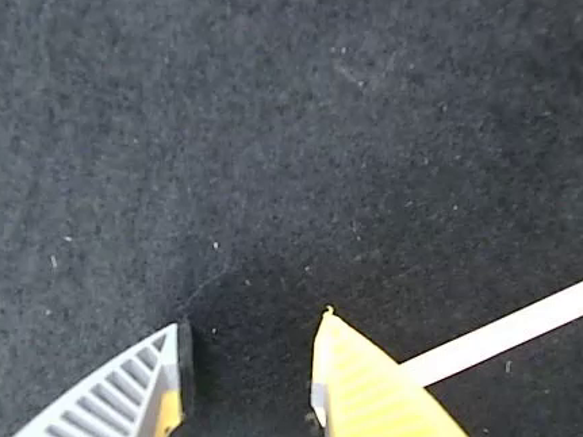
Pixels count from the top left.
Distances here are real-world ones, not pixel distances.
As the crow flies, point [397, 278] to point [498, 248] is two centimetres.
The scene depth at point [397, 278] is twelve centimetres.
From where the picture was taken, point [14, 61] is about eleven centimetres away.
